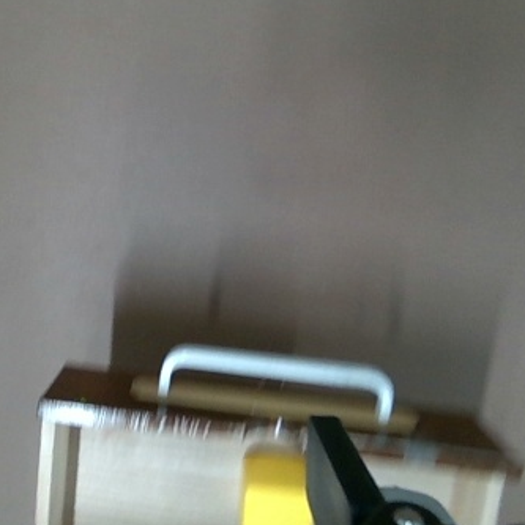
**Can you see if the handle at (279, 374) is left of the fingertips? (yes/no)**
No.

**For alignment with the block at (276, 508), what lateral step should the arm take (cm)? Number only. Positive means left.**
-8.7

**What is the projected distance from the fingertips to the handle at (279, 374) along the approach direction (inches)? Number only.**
12.1

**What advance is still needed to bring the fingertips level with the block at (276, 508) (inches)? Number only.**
10.0

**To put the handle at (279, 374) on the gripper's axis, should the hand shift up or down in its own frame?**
down

